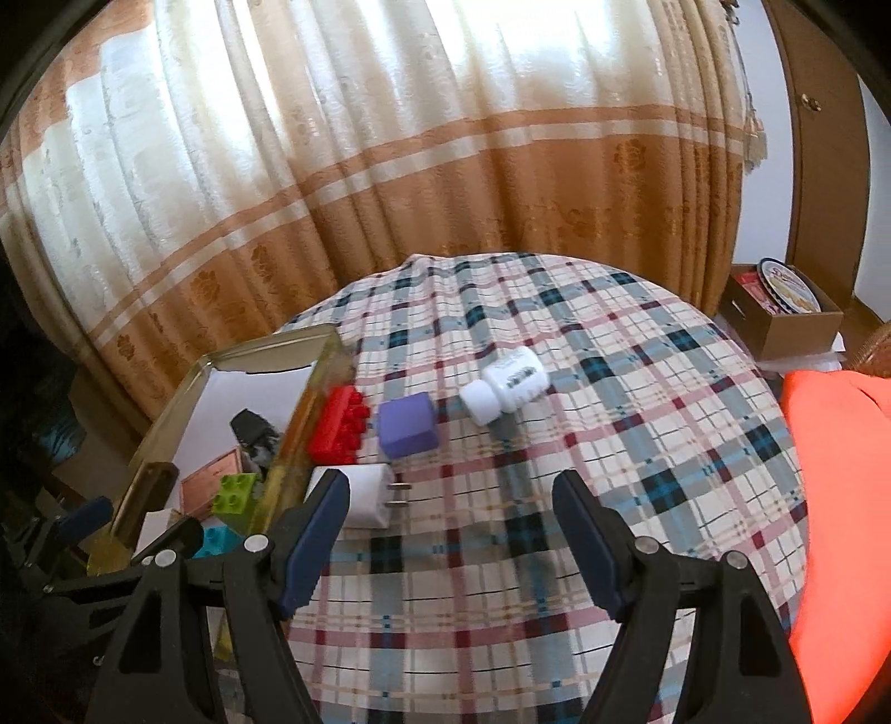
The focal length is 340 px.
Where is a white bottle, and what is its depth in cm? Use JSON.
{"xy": [518, 378], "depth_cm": 21.4}
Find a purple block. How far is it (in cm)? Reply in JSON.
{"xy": [406, 421], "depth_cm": 23.1}
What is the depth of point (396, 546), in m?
0.184
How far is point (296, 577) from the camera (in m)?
0.066
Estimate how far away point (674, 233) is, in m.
0.548
